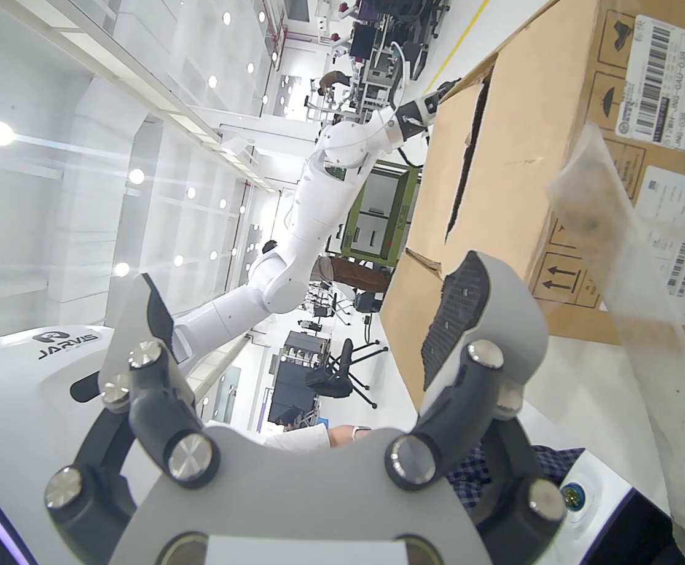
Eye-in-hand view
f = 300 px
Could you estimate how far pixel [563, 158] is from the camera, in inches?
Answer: 6.9 in
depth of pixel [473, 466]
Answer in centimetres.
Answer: 70.8 cm
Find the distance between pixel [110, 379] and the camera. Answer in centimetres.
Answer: 7.5 cm
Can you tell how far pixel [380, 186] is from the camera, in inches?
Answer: 76.2 in
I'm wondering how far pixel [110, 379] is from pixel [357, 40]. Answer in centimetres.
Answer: 471.8 cm
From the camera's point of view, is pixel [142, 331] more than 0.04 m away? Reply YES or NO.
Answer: YES
